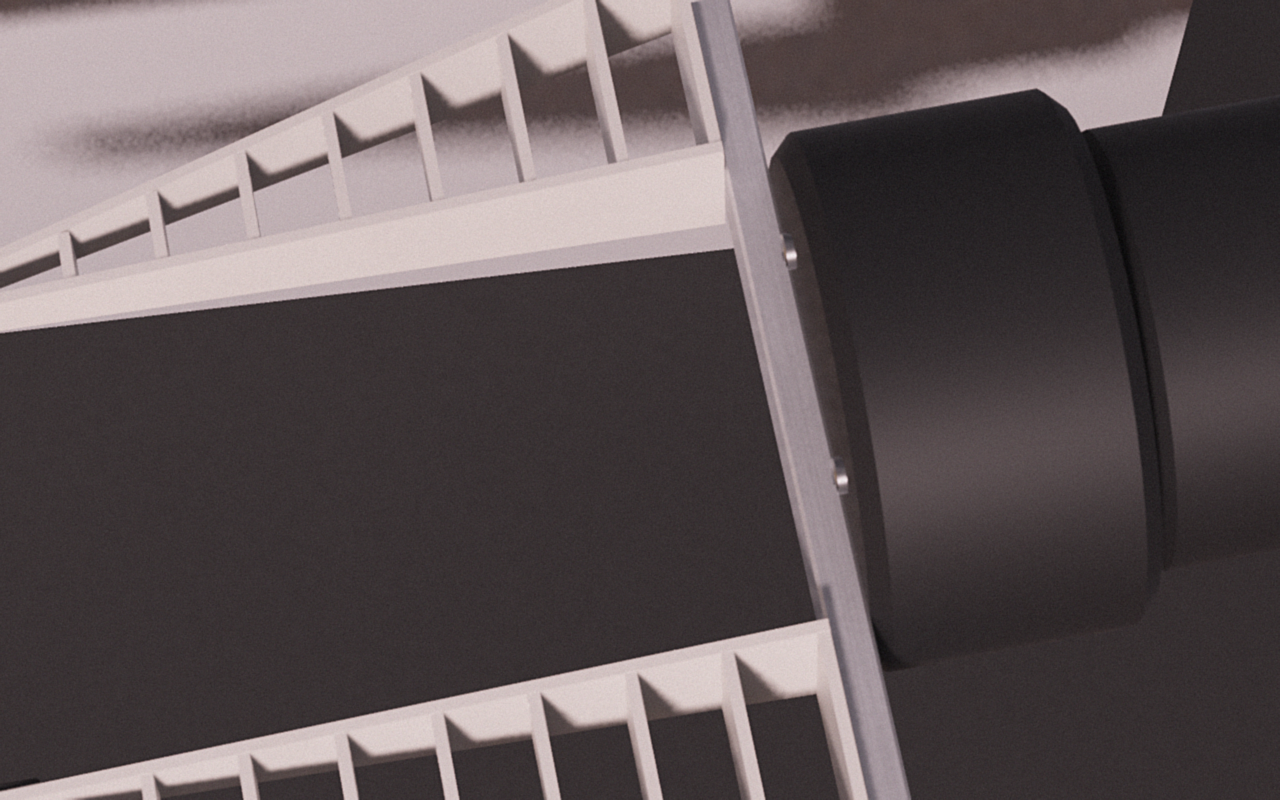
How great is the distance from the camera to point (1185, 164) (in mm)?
652

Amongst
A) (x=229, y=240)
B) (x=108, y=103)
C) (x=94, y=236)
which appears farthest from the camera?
(x=229, y=240)

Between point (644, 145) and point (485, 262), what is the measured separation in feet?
0.178

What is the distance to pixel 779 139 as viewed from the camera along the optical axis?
846 millimetres

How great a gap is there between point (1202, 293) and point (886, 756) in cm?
7.3

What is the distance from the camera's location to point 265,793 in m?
0.857

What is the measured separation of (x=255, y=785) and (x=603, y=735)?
0.221m

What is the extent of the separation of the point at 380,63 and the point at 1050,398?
0.639 ft

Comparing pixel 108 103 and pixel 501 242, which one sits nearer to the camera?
pixel 501 242

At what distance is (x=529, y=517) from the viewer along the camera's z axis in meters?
0.874

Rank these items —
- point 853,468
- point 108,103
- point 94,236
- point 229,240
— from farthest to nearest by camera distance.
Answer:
1. point 229,240
2. point 108,103
3. point 94,236
4. point 853,468

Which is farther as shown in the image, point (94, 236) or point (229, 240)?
point (229, 240)

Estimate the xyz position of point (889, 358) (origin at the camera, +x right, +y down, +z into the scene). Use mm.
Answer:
(32, -5, 632)

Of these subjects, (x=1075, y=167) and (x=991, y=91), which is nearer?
(x=1075, y=167)

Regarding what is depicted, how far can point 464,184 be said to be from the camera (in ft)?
2.780

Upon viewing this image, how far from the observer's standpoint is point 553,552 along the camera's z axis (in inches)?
34.33

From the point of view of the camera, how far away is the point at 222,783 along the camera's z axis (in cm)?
65.1

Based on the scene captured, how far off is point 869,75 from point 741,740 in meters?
0.213

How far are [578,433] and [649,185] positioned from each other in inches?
8.03

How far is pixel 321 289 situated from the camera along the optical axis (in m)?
0.885

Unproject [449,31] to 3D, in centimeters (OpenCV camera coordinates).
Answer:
(-3.0, -5.9, 78.6)

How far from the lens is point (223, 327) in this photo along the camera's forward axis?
34.88 inches

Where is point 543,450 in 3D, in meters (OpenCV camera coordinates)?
(-0.017, 0.009, 0.878)
